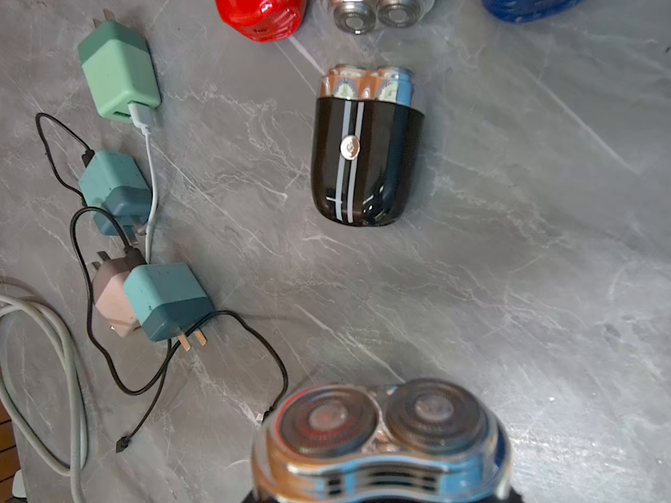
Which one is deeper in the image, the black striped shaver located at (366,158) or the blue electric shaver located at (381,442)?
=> black striped shaver
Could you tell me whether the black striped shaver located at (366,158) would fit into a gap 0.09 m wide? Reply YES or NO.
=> YES
